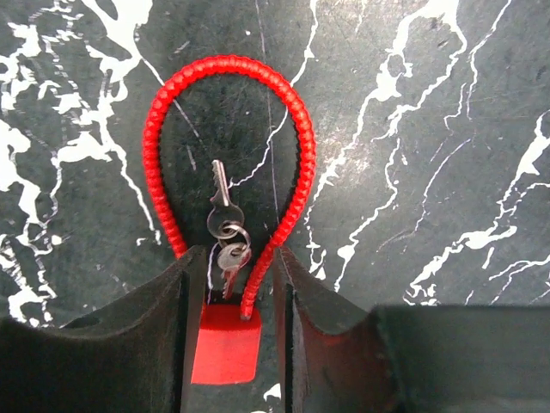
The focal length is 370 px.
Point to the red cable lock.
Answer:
(227, 344)

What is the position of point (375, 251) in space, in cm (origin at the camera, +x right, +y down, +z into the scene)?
(4.3, 2.0, 16.3)

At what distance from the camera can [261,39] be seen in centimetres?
12.0

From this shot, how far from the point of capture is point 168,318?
0.089 m

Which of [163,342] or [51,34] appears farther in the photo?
[51,34]

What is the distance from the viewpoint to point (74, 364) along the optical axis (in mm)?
46

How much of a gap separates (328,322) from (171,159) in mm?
91

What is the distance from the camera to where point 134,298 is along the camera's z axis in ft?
0.290

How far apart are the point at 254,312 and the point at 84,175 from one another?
9.2cm

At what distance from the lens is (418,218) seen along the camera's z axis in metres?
0.156

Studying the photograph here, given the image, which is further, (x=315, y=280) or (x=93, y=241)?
(x=93, y=241)

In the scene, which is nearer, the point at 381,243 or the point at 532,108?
the point at 532,108

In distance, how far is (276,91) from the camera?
12.5 centimetres

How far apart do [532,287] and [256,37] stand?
167 mm

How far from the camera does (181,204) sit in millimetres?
147

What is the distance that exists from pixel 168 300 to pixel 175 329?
0.041ft

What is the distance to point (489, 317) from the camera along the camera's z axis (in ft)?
0.111

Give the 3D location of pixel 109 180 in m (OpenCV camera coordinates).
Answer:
(-0.064, -0.010, 0.140)
